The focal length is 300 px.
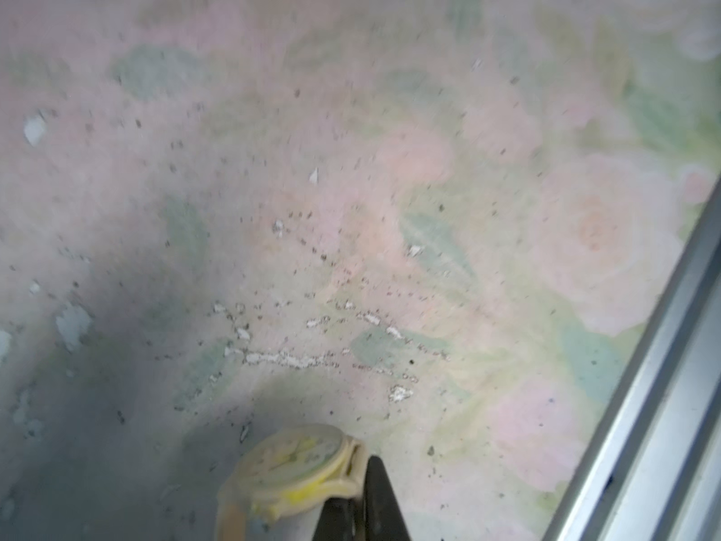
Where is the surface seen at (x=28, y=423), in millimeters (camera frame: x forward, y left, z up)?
(120, 137, -59)

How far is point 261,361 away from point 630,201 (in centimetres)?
20.7

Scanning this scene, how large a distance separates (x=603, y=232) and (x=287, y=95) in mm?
178

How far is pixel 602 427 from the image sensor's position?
143mm

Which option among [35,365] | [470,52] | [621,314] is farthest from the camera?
[470,52]

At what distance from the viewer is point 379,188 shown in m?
0.154

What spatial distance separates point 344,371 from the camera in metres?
0.136

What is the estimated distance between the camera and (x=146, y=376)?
12.8cm

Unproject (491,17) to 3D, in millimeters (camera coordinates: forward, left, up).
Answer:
(182, -75, 135)

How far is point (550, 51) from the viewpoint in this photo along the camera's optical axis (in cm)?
18.1

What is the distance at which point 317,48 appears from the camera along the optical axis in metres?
0.167

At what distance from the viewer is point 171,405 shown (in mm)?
126

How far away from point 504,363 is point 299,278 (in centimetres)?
10.5

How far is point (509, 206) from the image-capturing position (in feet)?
0.524

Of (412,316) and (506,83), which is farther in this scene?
(506,83)

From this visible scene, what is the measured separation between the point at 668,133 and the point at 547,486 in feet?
0.635

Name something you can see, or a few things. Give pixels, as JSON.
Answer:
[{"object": "pale yellow watch", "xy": [296, 468]}]

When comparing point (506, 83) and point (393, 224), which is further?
point (506, 83)
